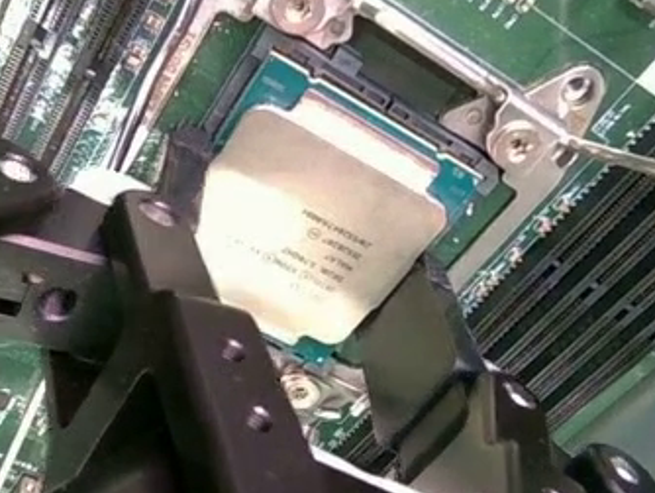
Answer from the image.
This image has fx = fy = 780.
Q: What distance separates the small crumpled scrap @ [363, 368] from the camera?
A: Small crumpled scrap not visible.
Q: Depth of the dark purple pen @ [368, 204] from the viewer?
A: Dark purple pen not found.
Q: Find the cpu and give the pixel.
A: [310, 230]
